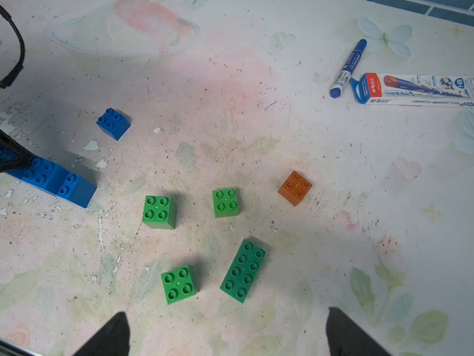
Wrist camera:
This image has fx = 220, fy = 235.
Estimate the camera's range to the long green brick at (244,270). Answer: Somewhere near 10.3 in.
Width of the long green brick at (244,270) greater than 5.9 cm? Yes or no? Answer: No.
